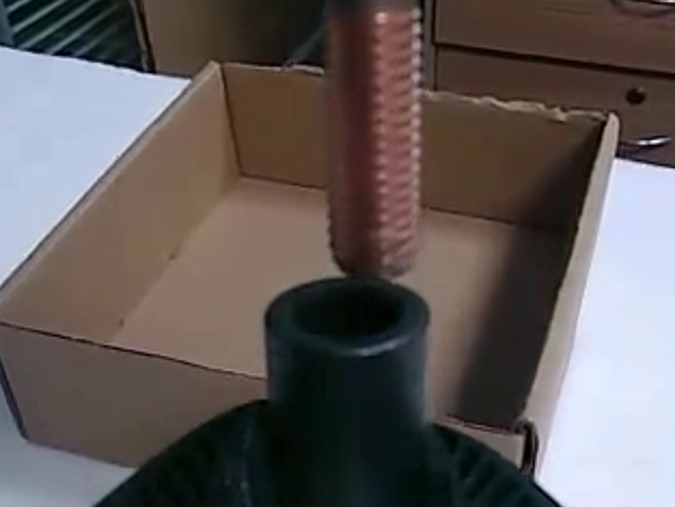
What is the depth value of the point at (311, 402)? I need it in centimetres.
12.1 centimetres

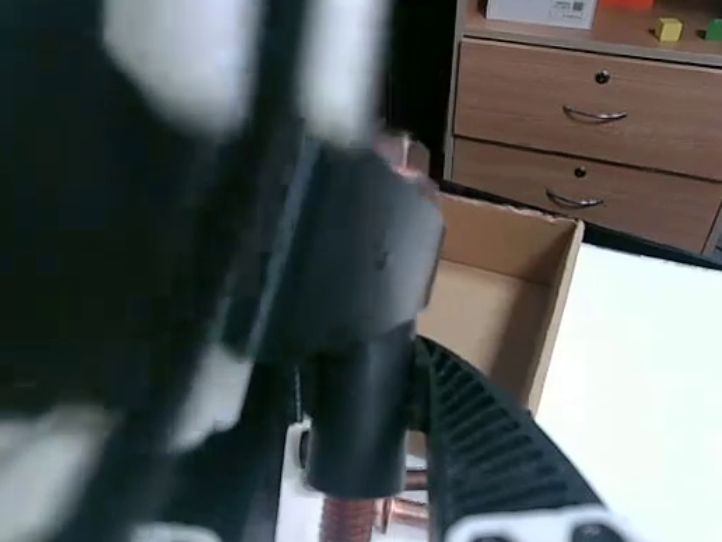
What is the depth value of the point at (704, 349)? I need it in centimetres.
37.6 centimetres

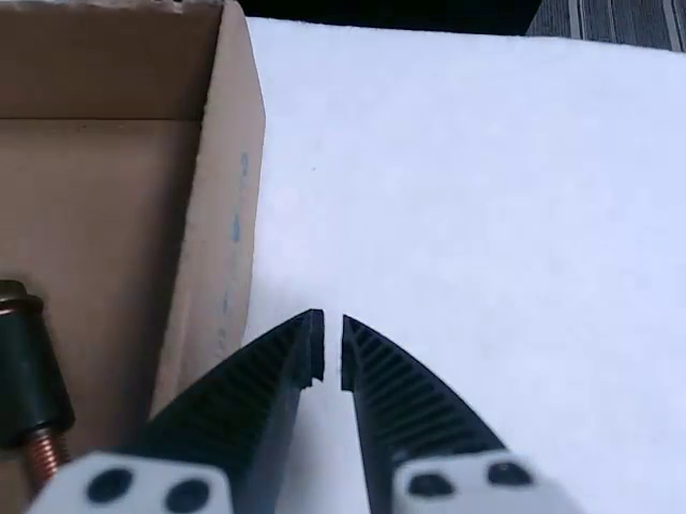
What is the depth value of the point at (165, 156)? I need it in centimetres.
18.7 centimetres

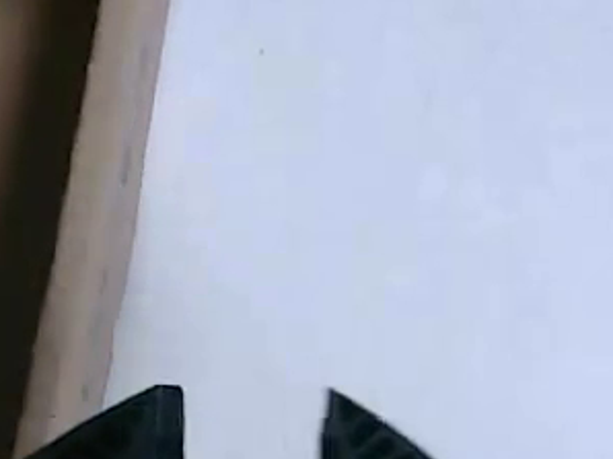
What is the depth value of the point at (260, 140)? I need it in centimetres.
21.4 centimetres

